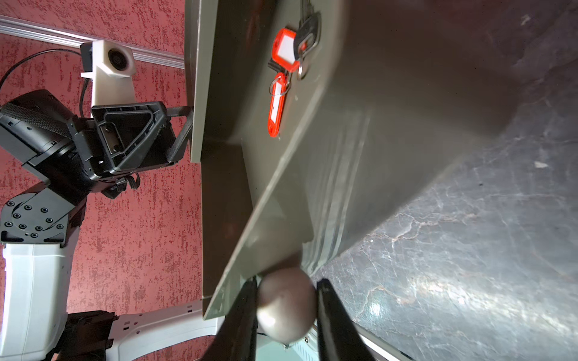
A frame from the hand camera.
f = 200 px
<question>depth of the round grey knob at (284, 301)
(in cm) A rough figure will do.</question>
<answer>~8 cm</answer>
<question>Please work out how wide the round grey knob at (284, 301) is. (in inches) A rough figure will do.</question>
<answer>~1 in</answer>
